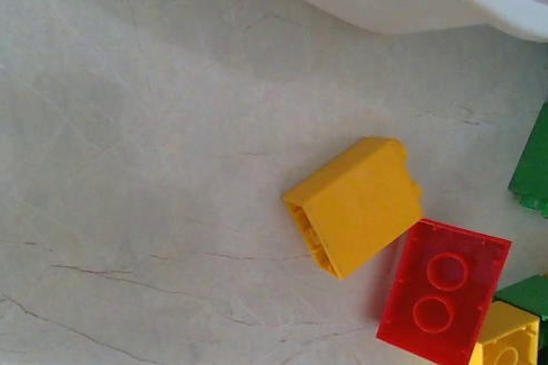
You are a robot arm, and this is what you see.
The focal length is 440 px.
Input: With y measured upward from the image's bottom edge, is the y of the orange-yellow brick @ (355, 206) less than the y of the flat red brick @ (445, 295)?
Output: no
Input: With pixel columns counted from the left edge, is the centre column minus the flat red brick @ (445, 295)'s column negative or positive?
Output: negative
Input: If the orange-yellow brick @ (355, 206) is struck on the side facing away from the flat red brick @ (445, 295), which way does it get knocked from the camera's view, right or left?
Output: right
